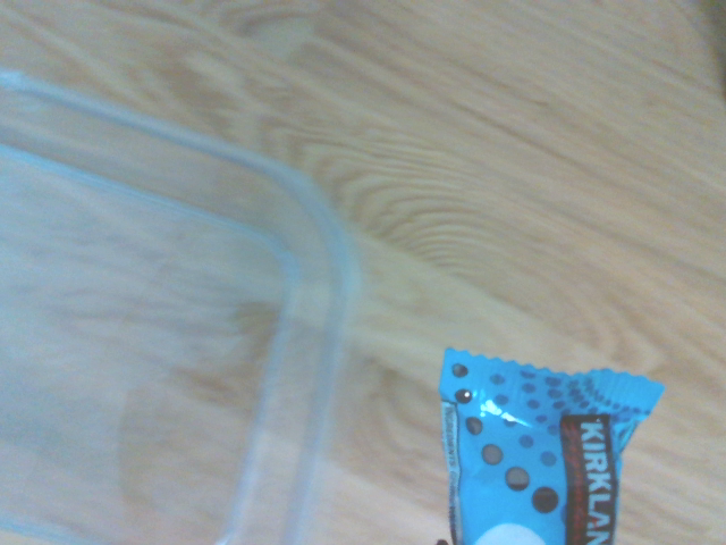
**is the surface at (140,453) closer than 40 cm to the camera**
Yes.

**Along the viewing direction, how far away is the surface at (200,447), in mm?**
286 mm.

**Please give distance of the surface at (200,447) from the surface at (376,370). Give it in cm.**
8.0 cm.

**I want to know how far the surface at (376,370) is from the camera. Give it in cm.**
29.8 cm.

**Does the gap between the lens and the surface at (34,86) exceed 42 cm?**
No.

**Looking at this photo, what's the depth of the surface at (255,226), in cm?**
29.4 cm.

